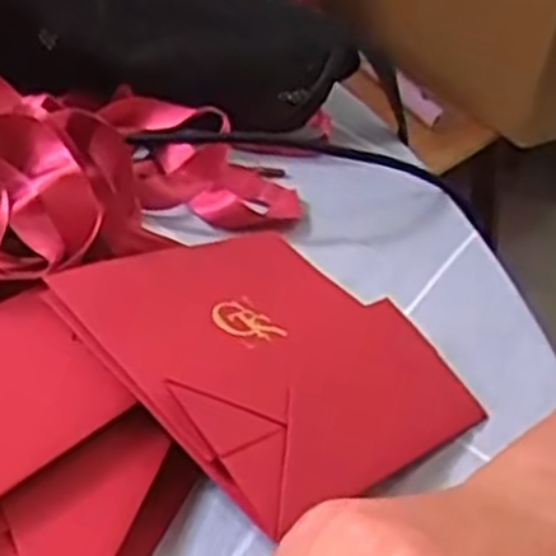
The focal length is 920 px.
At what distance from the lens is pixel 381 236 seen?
510 mm

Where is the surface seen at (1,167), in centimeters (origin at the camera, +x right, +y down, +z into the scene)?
(-11.6, -4.6, 39.1)

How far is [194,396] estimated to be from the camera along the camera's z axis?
1.061ft

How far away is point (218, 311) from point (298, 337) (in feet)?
0.117

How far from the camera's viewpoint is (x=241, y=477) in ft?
1.012

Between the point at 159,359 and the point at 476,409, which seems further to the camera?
the point at 476,409

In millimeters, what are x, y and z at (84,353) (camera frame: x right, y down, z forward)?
(-73, 28, 345)

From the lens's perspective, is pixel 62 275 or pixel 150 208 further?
pixel 150 208

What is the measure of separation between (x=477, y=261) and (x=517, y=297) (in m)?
0.037

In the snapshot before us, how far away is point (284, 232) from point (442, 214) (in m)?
0.100

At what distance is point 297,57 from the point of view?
567mm

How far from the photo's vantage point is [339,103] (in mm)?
601

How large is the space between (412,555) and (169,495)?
136 mm

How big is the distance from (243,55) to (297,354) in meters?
0.255

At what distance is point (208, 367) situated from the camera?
346 mm

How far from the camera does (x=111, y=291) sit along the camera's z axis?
1.210 ft

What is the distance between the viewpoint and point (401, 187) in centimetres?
54.3

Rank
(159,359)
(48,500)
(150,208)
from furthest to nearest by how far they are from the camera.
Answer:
(150,208)
(159,359)
(48,500)

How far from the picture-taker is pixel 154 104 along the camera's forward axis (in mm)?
532

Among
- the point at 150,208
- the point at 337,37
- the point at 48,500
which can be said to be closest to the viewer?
the point at 48,500

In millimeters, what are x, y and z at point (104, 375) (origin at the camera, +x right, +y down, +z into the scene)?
(-64, 36, 339)

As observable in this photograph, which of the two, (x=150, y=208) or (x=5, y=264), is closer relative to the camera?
(x=5, y=264)

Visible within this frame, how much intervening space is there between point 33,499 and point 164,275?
0.398 ft
